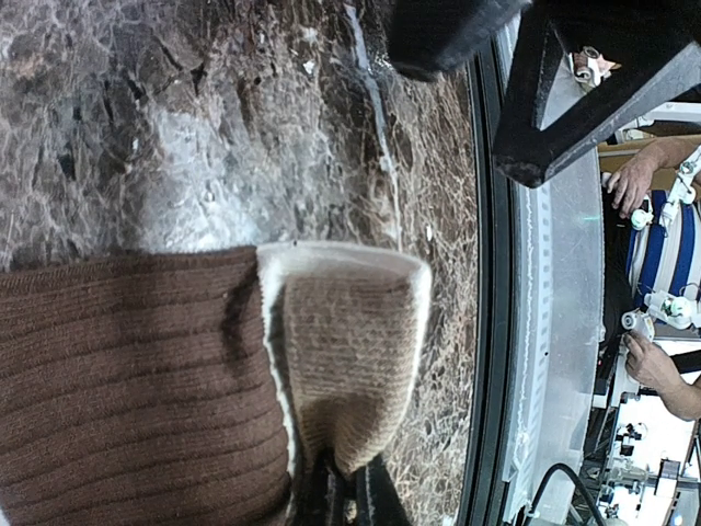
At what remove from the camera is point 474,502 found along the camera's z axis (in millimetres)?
179

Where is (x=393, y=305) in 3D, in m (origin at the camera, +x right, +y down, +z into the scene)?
(0.010, 0.008, 0.071)

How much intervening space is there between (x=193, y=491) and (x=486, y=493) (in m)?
0.197

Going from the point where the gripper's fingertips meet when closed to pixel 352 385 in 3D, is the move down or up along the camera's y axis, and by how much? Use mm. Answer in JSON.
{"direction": "up", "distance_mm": 29}

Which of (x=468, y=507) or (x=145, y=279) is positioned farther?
(x=468, y=507)

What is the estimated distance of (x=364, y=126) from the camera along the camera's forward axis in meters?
0.108

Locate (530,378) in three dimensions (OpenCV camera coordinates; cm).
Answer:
(12.3, 7.4, 21.6)

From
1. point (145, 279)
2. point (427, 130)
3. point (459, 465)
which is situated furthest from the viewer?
point (459, 465)

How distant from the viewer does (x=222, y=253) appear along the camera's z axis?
7.7 centimetres

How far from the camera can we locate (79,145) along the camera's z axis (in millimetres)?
55

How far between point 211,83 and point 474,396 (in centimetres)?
16.5

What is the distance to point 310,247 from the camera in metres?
0.085

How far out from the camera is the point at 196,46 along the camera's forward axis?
0.070m

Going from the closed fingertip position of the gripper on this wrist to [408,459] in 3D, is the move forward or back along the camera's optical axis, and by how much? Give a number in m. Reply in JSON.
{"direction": "forward", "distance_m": 0.035}

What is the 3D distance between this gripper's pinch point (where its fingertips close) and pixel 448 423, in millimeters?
72

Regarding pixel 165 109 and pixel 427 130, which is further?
pixel 427 130

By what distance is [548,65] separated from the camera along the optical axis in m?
0.096

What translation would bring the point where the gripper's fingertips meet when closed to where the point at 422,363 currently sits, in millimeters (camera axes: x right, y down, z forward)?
(27, -18, 38)

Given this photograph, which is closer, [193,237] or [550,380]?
[193,237]

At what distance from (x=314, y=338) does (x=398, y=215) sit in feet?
0.190

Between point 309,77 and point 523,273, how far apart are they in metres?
0.169

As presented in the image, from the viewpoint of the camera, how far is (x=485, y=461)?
0.596 feet

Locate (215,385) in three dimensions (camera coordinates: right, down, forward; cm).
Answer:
(-2.5, 2.4, 6.9)

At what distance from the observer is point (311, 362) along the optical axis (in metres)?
0.078

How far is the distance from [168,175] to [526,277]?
0.650 ft

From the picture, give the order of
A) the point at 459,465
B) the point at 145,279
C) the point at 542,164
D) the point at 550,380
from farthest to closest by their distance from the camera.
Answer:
the point at 550,380 > the point at 459,465 > the point at 542,164 > the point at 145,279

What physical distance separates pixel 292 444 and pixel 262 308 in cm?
3.4
